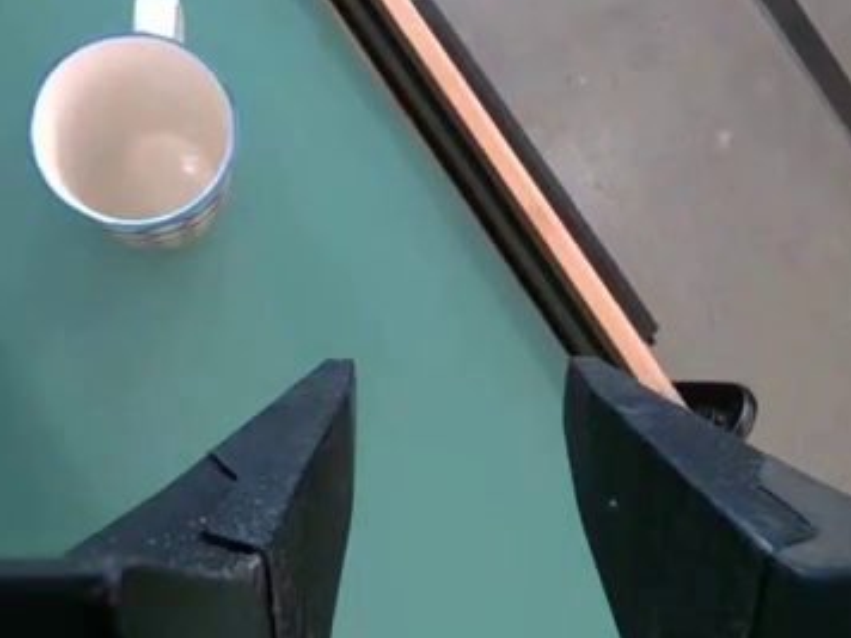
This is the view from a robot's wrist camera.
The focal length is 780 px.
### What's the remaining forward stroke to the white mug at 135,137? A rough figure will do.
The forward distance from the fingertips along the gripper's axis to the white mug at 135,137 is 32 centimeters.

### In this wrist-cam shot, is the white mug at 135,137 right of the fingers? Yes or no?
no

